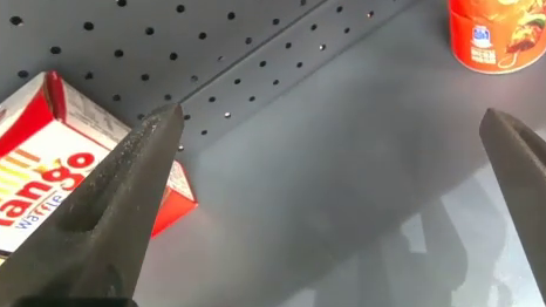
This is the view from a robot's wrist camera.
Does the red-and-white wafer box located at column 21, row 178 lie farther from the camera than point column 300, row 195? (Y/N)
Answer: N.
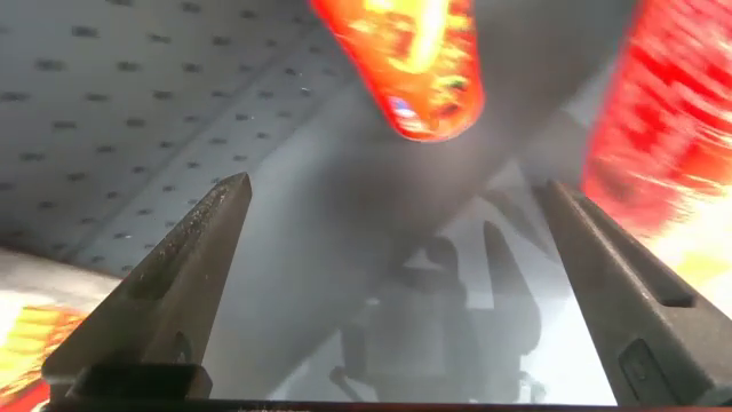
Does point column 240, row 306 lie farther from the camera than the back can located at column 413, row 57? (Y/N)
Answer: Y.
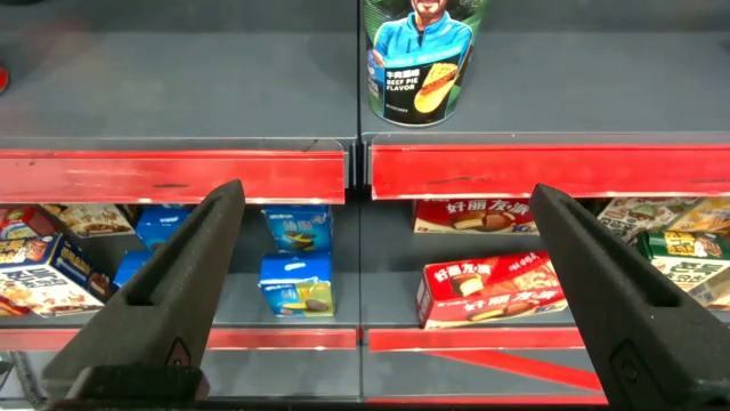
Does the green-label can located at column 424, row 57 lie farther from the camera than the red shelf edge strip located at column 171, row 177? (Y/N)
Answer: N.
